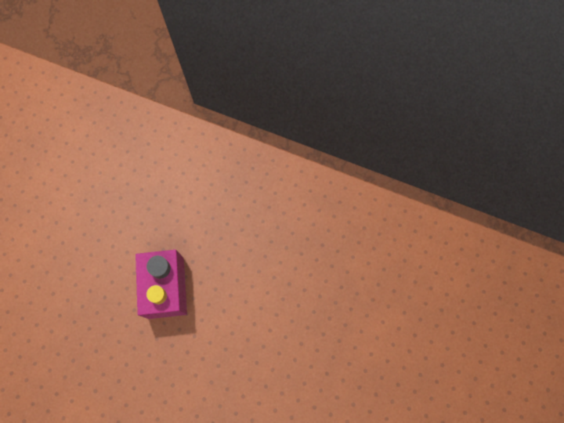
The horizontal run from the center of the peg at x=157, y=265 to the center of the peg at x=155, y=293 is 2.7 cm.
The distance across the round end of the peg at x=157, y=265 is 2.1 cm.
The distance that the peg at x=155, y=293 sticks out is 1.5 cm.
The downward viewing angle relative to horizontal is 74°.
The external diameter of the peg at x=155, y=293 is 1.6 cm.
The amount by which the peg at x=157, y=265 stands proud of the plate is 1.5 cm.
